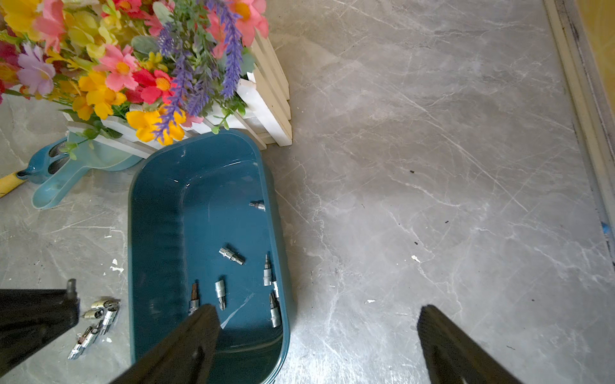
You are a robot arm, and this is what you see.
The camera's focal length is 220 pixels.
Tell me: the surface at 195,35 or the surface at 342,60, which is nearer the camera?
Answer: the surface at 195,35
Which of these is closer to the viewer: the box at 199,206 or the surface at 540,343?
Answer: the surface at 540,343
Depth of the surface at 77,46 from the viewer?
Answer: around 0.158 metres
